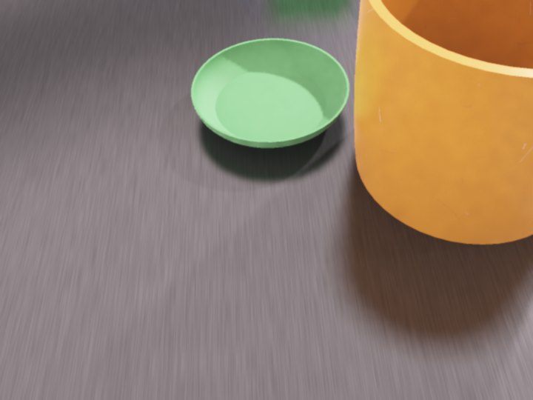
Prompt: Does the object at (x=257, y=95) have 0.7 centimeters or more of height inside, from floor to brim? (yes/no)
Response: yes

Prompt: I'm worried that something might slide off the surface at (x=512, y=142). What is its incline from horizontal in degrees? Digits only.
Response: 89

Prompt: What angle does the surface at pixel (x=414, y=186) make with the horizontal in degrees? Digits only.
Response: 87

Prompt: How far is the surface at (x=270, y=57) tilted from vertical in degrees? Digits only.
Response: 51

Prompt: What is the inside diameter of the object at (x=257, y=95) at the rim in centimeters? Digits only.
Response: 7.6

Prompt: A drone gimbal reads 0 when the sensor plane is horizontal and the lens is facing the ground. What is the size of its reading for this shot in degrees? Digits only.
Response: 39

